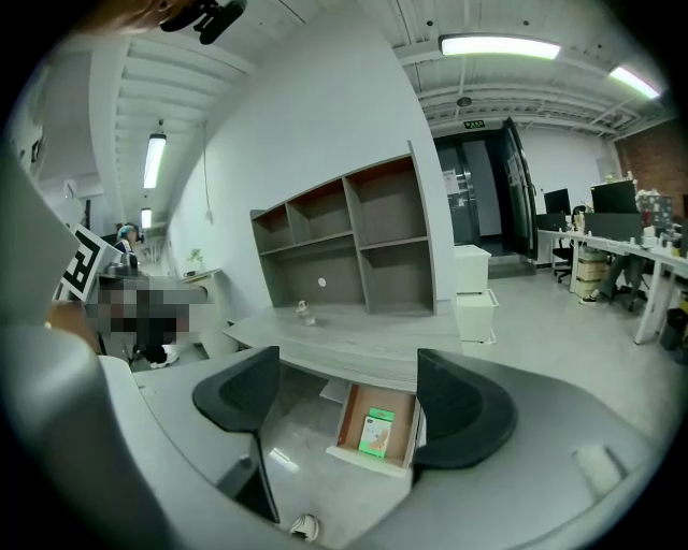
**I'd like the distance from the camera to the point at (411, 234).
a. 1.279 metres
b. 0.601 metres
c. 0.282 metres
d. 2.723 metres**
b

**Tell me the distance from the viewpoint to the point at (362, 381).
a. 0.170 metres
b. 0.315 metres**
b

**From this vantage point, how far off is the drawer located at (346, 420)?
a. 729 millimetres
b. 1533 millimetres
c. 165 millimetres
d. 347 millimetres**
d

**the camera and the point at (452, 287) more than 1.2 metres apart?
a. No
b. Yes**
a

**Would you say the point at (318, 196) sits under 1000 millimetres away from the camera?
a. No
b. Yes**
b

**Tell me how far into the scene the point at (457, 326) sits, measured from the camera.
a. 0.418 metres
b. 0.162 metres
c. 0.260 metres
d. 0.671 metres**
a

